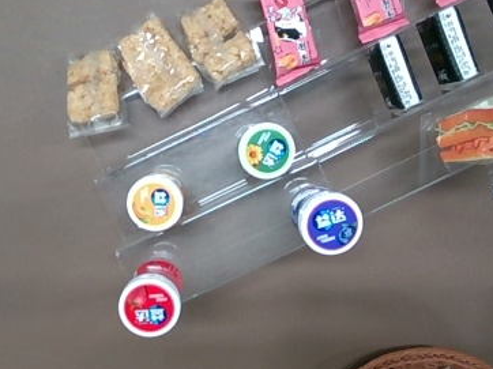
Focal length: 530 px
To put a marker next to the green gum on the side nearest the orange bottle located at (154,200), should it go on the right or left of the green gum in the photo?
left

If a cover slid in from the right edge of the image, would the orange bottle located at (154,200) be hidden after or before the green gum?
after

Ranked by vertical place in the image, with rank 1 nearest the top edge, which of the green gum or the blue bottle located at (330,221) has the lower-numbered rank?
the green gum

